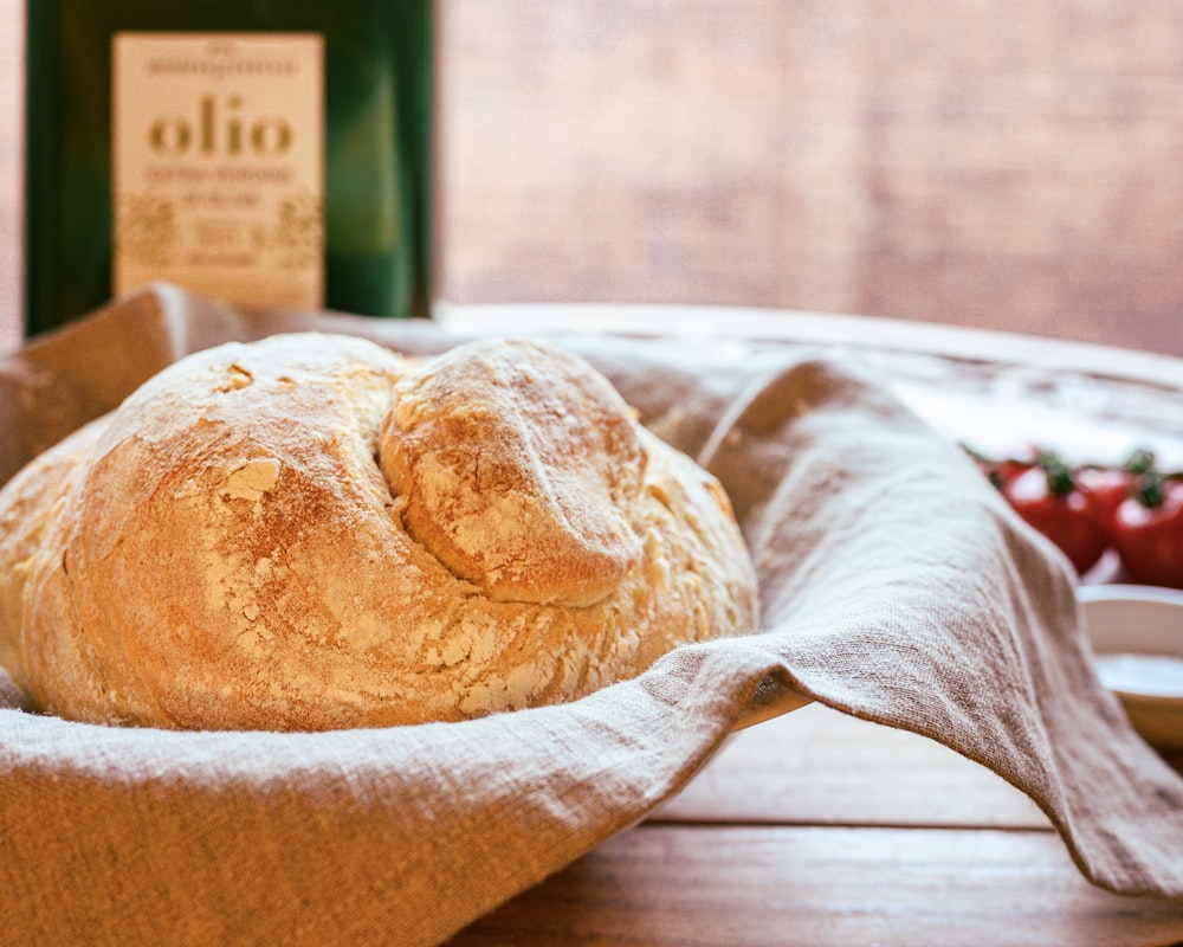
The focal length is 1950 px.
In the real world, the longest dimension of the tomato on the vine at pixel [1060, 510] is about 3.3 centimeters.
The estimated width of the cream colored label at pixel [220, 165] is 5.8 centimeters.
